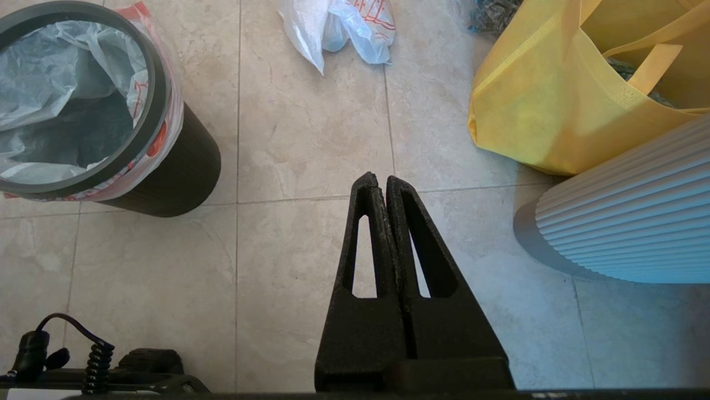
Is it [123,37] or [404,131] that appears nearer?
[123,37]

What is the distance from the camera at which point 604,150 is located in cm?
46.0

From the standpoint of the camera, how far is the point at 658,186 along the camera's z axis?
1.077 feet

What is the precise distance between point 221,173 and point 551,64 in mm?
583

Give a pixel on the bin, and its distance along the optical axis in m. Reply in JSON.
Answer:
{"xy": [183, 171], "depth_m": 0.554}

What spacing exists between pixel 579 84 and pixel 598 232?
0.590 feet

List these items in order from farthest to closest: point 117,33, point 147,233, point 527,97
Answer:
point 147,233
point 527,97
point 117,33

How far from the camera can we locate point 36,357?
1.375ft

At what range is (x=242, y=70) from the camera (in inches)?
28.66

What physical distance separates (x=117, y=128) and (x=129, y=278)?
26.7 cm

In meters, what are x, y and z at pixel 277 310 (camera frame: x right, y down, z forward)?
(-0.140, 0.192, 0.632)

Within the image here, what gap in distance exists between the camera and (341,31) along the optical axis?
0.686 metres

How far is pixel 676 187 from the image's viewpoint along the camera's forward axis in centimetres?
31.4

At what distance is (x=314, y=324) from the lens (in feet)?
2.054

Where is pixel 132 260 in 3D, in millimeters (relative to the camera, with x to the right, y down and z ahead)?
(-412, 109, 653)

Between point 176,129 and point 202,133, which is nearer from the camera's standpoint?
point 176,129

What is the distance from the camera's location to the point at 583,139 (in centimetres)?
46.7

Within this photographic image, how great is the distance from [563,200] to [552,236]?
0.231ft
